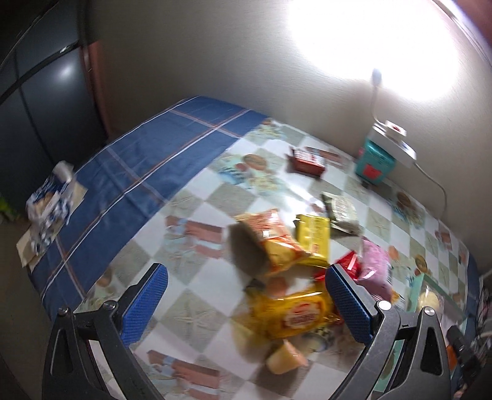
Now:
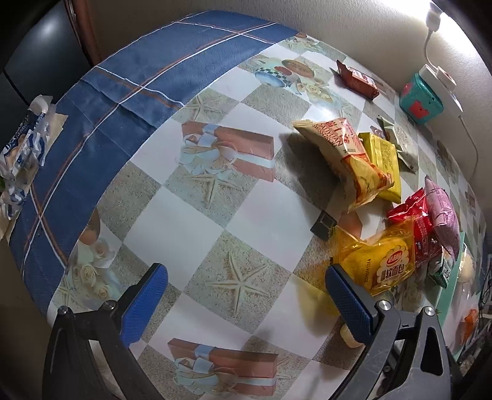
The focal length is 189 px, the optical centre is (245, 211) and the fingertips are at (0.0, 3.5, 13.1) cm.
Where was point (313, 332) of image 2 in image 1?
[245, 359]
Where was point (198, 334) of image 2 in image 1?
[167, 349]
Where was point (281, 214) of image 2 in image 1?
[222, 279]
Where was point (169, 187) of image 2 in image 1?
[156, 258]
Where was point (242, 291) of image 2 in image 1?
[195, 324]
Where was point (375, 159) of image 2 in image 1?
[302, 235]
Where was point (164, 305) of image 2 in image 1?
[147, 328]
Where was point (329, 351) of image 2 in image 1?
[261, 376]
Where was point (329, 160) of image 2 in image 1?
[256, 243]
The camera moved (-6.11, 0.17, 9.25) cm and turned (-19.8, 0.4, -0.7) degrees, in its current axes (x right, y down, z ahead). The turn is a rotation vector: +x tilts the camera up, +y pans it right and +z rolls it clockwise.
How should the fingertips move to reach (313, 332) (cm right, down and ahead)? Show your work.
In image 1: (245, 359)
Lens distortion: too large to triangulate
Depth ~ 13.2 cm
Right of the camera ~ 5.9 cm
Down from the camera ~ 10.5 cm
Offset = (right, down, depth) - fingertips = (5.9, 10.5, 13.2) - (0.0, 3.5, 13.1) = (5.9, 7.0, 0.1) cm
Would closing now pinch that exact spot? no
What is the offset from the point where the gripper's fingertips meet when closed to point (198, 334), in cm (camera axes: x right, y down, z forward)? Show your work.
In image 1: (167, 349)
Lens distortion: too large to triangulate
Depth ~ 12.3 cm
Right of the camera ~ -3.6 cm
Down from the camera ~ 9.7 cm
Offset = (right, down, depth) - fingertips = (-3.6, 9.7, 12.3) - (0.0, 3.5, 13.1) = (-3.6, 6.2, -0.8) cm
Would closing now pinch that exact spot? no
